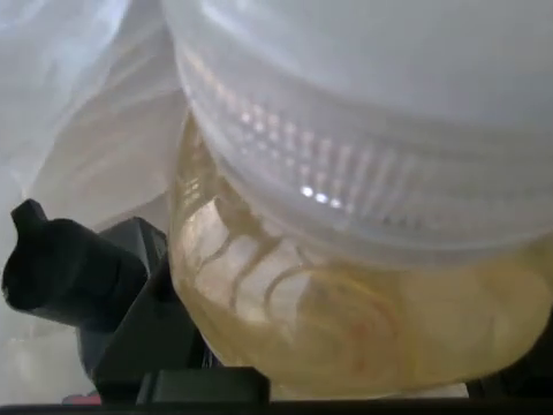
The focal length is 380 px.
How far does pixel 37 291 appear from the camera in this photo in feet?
0.373

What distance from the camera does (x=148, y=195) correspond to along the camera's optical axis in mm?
268

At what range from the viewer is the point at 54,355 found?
0.744ft

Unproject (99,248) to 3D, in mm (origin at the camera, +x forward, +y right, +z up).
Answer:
(122, -56, -13)

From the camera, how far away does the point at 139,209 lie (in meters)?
0.273

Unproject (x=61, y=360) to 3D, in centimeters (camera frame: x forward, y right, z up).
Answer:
(22.4, -12.4, -8.9)

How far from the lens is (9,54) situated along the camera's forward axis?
0.155 meters

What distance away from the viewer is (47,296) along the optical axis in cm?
11.3

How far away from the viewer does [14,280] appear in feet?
0.383

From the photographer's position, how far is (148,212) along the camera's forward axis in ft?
0.893

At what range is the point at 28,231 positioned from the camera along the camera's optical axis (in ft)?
0.397
